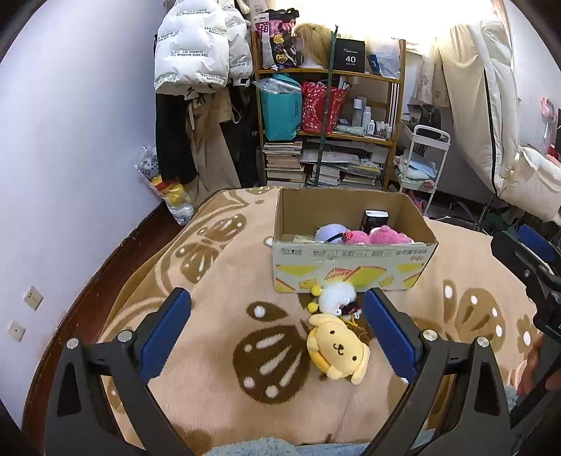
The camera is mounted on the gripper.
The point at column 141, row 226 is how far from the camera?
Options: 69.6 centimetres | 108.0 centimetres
108.0 centimetres
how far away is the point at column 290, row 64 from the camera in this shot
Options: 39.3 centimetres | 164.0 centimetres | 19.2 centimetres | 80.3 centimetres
80.3 centimetres
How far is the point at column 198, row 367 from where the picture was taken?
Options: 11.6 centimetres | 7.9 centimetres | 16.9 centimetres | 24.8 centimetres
24.8 centimetres
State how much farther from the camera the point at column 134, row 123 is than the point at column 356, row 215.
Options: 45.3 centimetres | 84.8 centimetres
45.3 centimetres
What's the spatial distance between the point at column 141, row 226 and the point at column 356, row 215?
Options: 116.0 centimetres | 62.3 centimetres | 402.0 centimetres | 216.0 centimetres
116.0 centimetres
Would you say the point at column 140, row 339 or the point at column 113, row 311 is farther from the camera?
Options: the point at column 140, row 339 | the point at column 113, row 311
the point at column 113, row 311
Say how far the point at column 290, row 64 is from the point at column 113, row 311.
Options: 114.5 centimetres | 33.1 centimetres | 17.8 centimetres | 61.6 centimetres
114.5 centimetres
